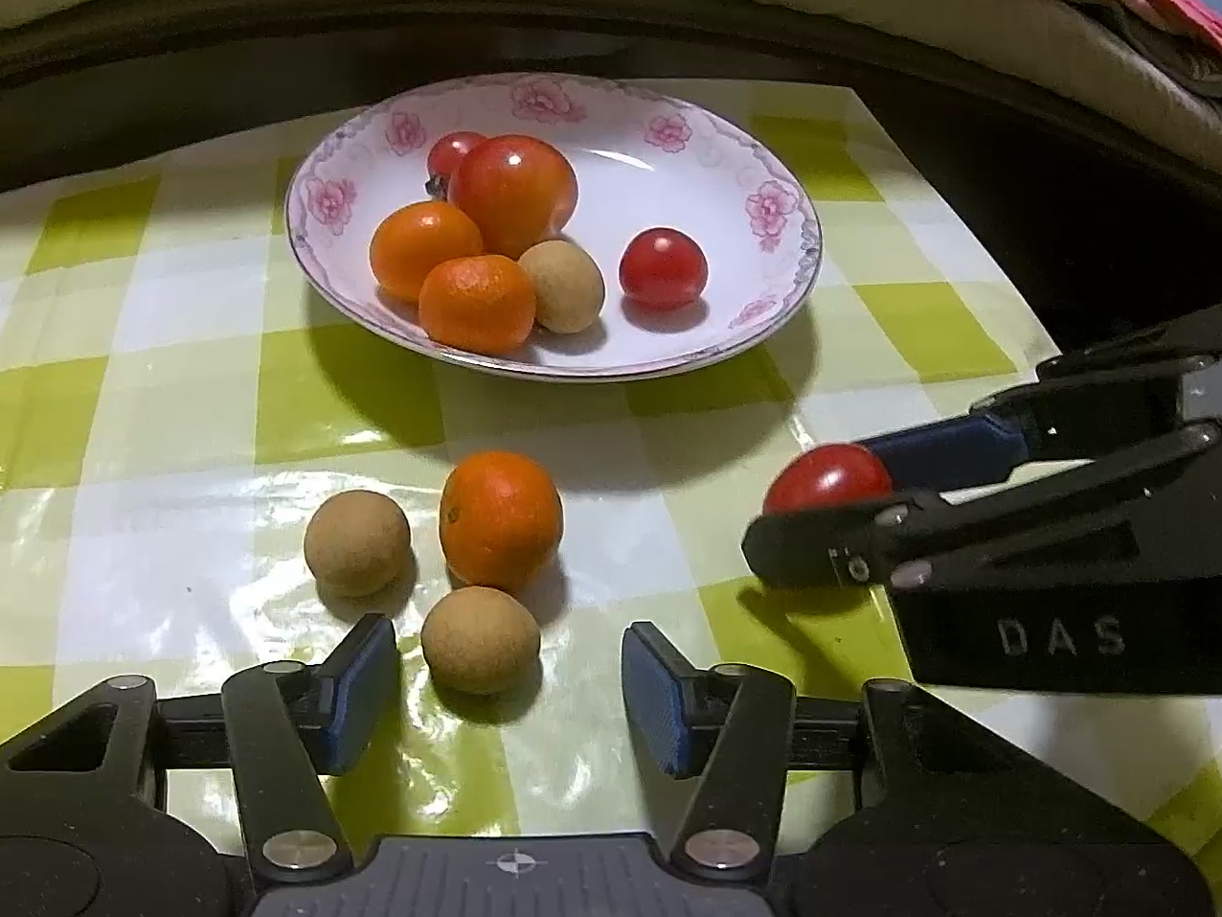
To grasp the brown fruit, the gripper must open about 0.026 m.
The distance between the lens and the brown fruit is 0.149 m.
